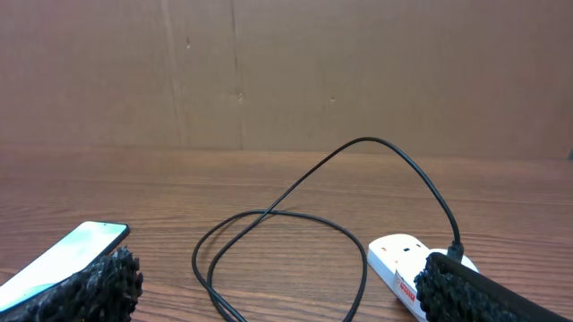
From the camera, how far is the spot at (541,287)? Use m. 0.303 m
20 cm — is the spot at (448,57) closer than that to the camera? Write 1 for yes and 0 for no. 0
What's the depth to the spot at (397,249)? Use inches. 12.7 in
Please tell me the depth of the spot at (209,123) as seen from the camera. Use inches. 25.3 in
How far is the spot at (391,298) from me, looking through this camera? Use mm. 295 mm
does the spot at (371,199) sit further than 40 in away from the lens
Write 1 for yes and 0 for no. 0
